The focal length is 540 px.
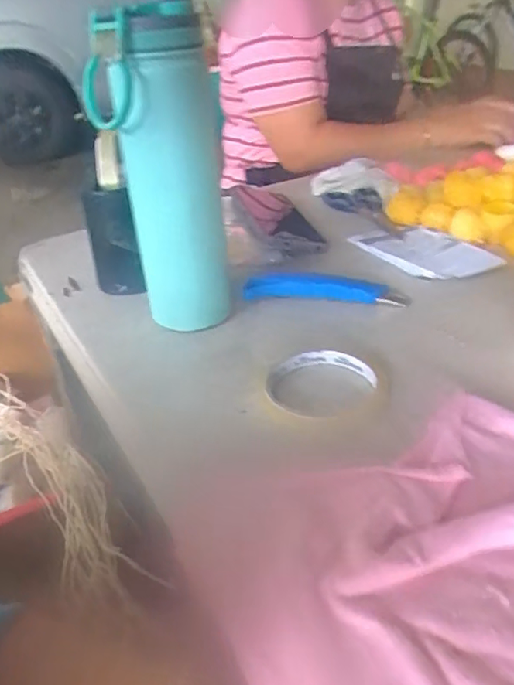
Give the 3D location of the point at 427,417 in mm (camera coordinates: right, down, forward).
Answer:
(109, 48, 346)

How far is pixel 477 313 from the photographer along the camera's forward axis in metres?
0.47

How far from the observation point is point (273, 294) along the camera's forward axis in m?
0.51

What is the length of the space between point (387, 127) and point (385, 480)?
0.81 metres

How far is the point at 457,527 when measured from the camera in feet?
0.90

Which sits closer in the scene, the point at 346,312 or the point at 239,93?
the point at 346,312

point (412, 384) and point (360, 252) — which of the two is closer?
point (412, 384)

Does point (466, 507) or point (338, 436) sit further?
point (338, 436)

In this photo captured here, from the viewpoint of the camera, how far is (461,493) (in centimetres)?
29.1

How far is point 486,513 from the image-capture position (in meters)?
0.28

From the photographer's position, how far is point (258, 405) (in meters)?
0.38

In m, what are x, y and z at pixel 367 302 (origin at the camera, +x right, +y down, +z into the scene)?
(0.099, -0.036, 0.486)

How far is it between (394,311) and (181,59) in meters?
0.26

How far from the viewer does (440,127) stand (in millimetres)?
921

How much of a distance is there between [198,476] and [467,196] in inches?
16.99

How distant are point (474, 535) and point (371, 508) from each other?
0.05m

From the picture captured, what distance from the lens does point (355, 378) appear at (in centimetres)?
40.0

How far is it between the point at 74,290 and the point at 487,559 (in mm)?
452

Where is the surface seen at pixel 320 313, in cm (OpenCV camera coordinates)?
(5.6, -2.6, 48.4)

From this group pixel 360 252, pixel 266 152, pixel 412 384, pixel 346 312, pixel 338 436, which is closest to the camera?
pixel 338 436

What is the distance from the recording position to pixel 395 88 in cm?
113.0

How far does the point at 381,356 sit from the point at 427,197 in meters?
0.27

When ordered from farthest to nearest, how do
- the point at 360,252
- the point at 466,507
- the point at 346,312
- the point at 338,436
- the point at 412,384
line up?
the point at 360,252, the point at 346,312, the point at 412,384, the point at 338,436, the point at 466,507
